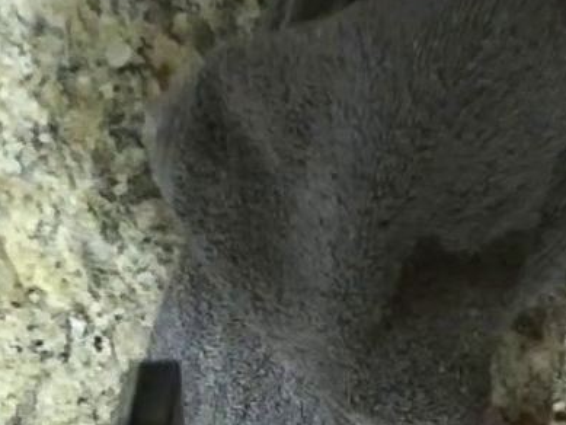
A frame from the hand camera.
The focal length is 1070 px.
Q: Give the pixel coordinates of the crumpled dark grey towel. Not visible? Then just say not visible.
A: column 390, row 171
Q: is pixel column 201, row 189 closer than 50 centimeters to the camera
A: yes
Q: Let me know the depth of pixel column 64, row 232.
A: 41.3 centimeters
